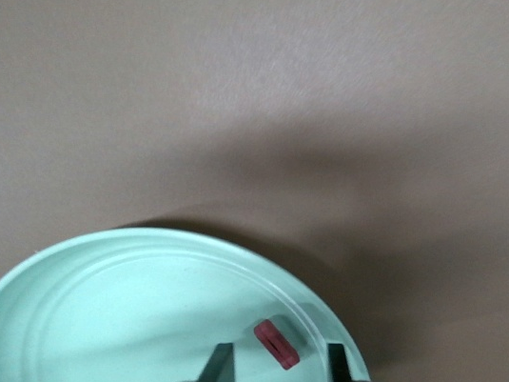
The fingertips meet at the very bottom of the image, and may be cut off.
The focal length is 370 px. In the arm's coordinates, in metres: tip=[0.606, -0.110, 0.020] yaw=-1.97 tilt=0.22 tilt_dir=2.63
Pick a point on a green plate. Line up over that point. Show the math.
Green plate: pixel (116, 312)
Where the gripper would land: (282, 343)
Error right in the picture: about -0.081 m
Error up in the picture: about 0.015 m
Picture right, in the arm's axes = (cos(yaw), sin(yaw)) = (cos(-1.97), sin(-1.97)) = (-0.389, -0.921)
Picture up, in the arm's axes = (-sin(yaw), cos(yaw)) = (0.921, -0.389)
Move = error right * picture right + error up * picture up = -0.081 * (-0.389, -0.921) + 0.015 * (0.921, -0.389) = (0.045, 0.069) m
Target = tip + move = (0.606, -0.110) + (0.045, 0.069) = (0.651, -0.041) m
Distance to move = sqrt(0.045^2 + 0.069^2) = 0.082 m
Lined up before the move (within 0.02 m)? 0.082 >= 0.02, so no
